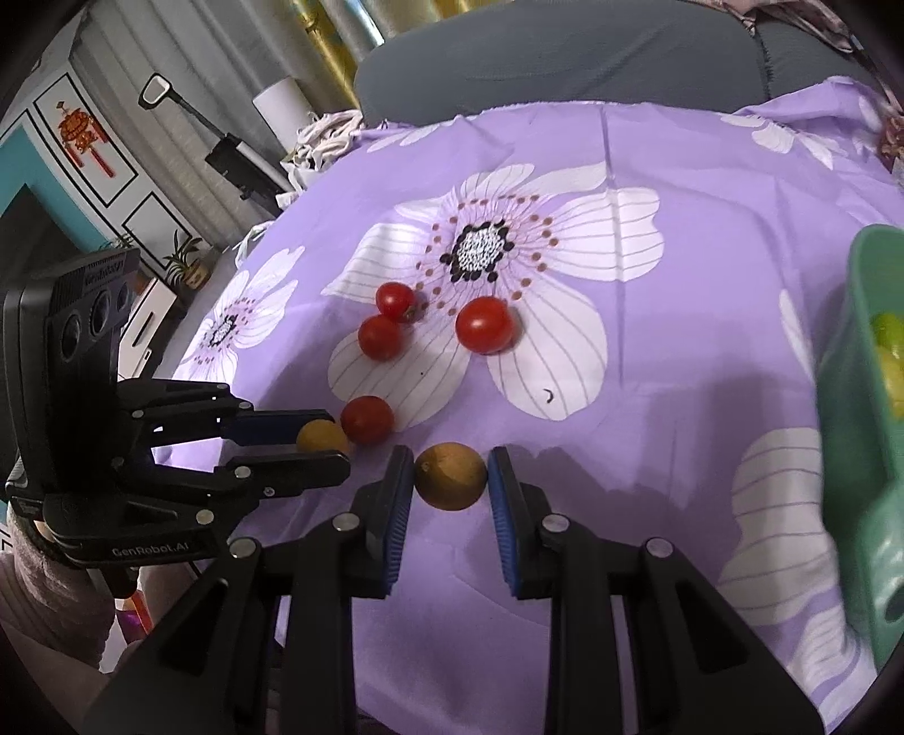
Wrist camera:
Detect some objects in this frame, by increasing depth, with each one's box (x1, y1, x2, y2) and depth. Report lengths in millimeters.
red cherry tomato: [340, 396, 394, 445]; 175 mm
red cherry tomato: [455, 296, 515, 354]; 178 mm
red cherry tomato: [358, 314, 403, 361]; 208 mm
red cherry tomato: [376, 282, 416, 322]; 218 mm
potted plant: [164, 231, 210, 290]; 1649 mm

